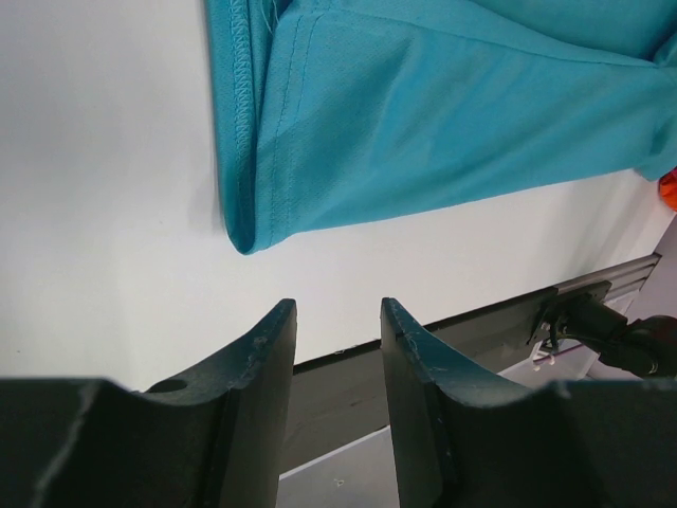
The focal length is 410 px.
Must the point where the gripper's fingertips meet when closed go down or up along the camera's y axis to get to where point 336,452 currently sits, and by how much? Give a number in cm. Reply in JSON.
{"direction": "down", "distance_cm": 17.5}

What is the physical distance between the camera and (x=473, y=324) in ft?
1.46

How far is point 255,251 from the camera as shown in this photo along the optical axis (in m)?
0.22

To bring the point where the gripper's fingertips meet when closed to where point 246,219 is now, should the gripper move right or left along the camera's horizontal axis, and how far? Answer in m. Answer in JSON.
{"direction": "left", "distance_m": 0.048}

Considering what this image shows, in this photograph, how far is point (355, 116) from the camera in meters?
0.21

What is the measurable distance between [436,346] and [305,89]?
0.14 m

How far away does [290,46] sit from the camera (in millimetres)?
177

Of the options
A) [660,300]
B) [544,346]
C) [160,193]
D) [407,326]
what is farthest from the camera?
[660,300]

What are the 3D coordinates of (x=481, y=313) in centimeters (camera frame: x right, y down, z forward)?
(15.1, 6.1, 44.6)

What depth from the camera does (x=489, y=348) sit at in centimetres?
50.1

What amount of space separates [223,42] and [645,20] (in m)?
0.37

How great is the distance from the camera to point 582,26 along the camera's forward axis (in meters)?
0.30

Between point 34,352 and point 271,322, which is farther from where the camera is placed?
point 34,352

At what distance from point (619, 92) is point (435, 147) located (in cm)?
21.3

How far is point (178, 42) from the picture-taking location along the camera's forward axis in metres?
0.17

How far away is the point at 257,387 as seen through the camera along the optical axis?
0.267ft

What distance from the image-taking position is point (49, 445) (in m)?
0.03

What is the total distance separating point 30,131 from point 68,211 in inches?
1.35

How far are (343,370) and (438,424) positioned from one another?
293 millimetres

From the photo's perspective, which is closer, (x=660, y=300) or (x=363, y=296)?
(x=363, y=296)

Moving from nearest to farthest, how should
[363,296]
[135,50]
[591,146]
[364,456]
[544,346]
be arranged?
[135,50], [363,296], [591,146], [364,456], [544,346]

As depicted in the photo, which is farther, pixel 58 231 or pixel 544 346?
pixel 544 346

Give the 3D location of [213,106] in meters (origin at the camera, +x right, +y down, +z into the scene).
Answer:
(-0.059, -0.068, 0.187)

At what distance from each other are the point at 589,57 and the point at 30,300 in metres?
0.39

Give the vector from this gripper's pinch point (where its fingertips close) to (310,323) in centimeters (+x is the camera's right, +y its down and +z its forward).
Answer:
(-2.1, 3.0, 14.8)

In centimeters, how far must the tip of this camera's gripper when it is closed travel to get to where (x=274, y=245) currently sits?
8.8

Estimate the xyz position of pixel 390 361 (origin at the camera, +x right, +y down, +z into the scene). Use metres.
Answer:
(0.014, 0.030, 0.118)
